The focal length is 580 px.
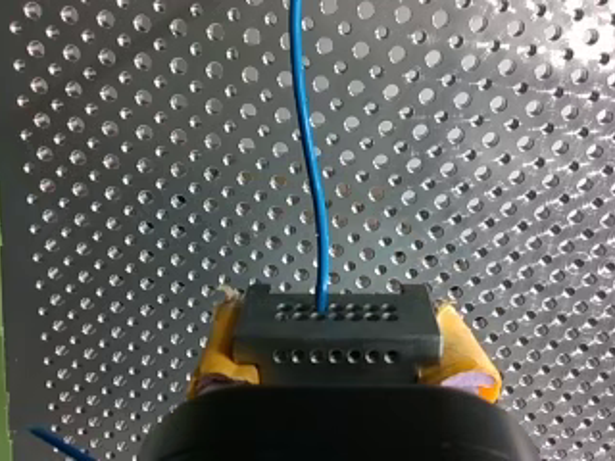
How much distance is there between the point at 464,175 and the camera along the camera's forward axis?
0.341 meters

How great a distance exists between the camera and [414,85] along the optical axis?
0.323m

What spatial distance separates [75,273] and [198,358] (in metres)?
0.099

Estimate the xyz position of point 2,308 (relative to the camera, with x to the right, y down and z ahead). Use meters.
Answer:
(-0.205, 0.053, 0.397)

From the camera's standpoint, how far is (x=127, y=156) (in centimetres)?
35.1

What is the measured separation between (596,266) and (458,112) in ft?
0.438

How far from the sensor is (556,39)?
310mm

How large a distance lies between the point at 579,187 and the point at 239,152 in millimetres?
202

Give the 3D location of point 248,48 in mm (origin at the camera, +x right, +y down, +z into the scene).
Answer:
(-32, -100, 322)

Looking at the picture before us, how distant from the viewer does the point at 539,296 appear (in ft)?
1.204

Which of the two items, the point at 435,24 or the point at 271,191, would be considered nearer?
the point at 435,24

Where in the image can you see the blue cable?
[308, 164]

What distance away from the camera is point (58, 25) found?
1.068 feet

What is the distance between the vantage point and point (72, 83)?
0.337m

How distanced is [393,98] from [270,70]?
0.232 ft

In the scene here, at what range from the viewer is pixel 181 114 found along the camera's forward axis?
339 mm

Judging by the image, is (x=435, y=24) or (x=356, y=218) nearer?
(x=435, y=24)
